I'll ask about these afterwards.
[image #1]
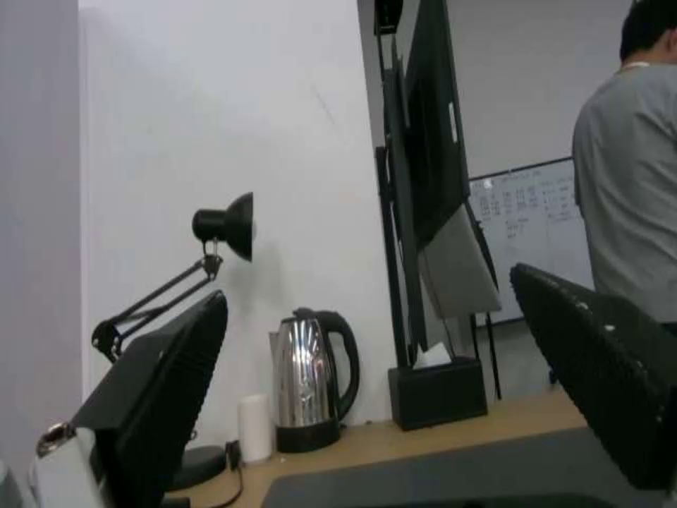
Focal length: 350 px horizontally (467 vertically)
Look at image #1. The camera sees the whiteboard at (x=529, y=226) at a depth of 2.67 m.
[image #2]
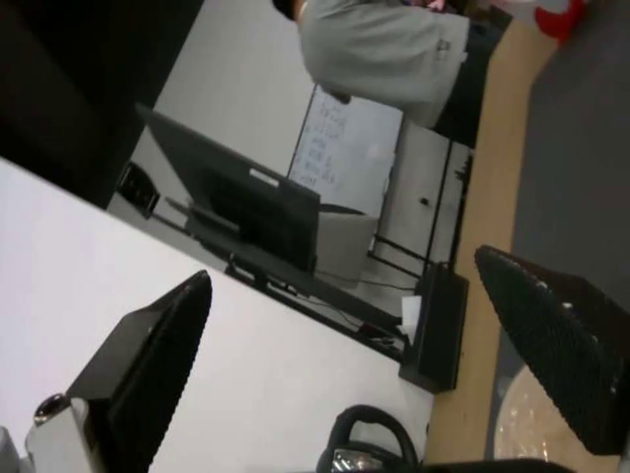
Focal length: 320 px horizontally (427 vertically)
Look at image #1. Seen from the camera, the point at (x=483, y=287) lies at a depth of 1.81 m.
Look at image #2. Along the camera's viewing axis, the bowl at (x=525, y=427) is 0.36 m out.
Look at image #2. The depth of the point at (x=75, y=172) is 2.90 m.
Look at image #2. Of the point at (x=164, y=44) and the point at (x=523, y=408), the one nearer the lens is the point at (x=523, y=408).
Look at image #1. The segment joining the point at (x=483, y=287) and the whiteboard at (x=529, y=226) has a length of 1.17 m.
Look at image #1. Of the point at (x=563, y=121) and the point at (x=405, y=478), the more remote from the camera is the point at (x=563, y=121).
